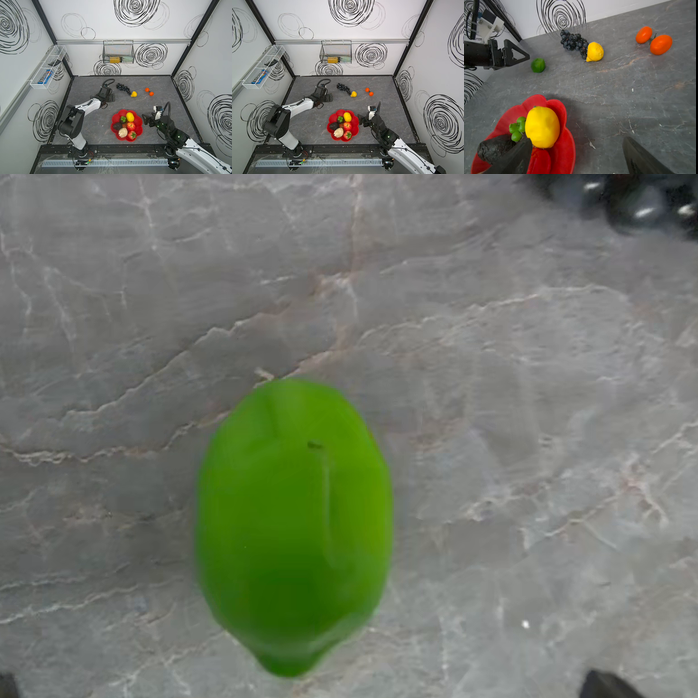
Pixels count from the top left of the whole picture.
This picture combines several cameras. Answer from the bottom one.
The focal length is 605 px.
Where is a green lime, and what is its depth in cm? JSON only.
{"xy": [295, 527], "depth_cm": 14.0}
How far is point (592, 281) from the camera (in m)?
0.218
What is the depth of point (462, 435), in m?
0.196
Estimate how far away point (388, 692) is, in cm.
17.4
